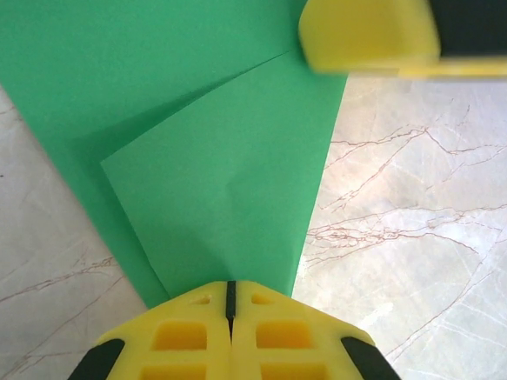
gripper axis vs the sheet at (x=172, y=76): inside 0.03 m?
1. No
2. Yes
1.

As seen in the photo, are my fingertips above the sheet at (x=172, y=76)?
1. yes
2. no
2.

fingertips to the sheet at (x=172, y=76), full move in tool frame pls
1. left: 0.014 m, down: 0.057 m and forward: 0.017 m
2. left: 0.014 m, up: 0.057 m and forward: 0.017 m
2.

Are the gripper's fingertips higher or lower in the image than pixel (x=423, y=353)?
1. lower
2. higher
2.

